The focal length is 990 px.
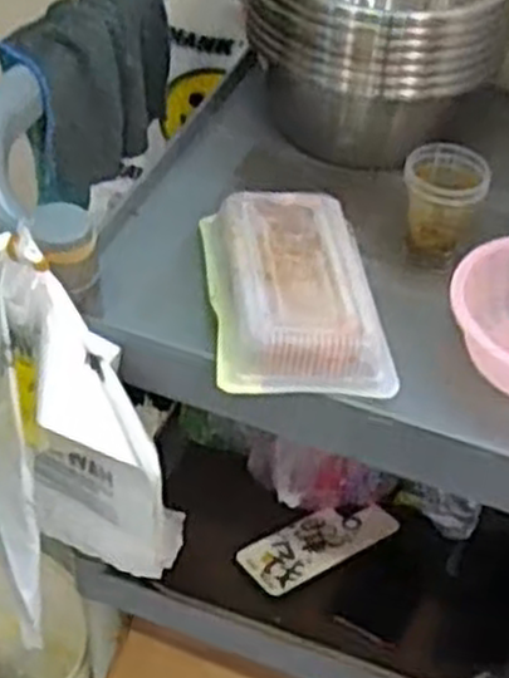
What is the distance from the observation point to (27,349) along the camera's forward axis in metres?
0.70

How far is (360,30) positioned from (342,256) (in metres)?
0.20

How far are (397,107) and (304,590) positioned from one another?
17.65 inches

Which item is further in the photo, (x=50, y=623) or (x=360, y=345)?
(x=50, y=623)

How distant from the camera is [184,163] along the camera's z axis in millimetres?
869

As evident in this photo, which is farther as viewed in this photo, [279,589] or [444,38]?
[279,589]

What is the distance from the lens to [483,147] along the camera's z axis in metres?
0.92

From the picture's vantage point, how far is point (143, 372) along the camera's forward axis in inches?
28.79

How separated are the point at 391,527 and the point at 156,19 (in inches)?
20.21

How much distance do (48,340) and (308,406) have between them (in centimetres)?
35.5

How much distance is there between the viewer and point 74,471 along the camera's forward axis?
773 mm

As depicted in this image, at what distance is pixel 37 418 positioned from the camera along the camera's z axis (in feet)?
2.28

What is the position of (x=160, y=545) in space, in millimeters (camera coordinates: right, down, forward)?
(-76, 167, 792)

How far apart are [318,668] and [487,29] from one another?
1.984ft

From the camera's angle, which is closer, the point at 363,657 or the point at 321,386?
the point at 321,386

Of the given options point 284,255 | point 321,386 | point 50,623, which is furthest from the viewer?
point 50,623

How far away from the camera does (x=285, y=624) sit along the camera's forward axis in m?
0.93

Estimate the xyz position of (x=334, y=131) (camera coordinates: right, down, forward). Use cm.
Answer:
(7.1, -18.0, 89.3)

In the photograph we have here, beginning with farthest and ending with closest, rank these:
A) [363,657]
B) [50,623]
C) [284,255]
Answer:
1. [50,623]
2. [363,657]
3. [284,255]

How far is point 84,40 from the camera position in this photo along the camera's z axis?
0.81m

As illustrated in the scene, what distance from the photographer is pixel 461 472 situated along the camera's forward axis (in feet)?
3.16

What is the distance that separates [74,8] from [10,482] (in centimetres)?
37.3

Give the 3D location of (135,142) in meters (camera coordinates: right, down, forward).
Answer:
(-0.100, -0.163, 0.860)
